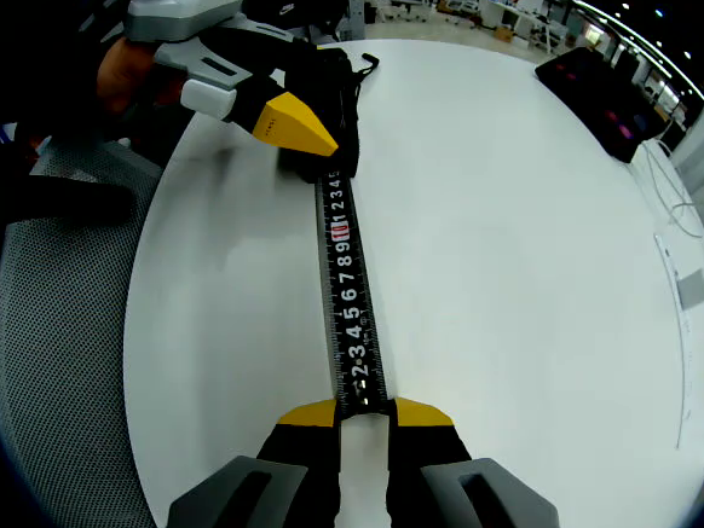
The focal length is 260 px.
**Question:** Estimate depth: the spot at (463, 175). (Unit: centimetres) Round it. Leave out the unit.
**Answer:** 17

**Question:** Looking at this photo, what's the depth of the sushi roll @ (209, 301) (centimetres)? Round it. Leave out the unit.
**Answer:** Not visible.

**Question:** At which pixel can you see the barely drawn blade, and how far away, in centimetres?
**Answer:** Barely drawn blade not found.

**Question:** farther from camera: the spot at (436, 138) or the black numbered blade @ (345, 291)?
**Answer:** spot at (436, 138)

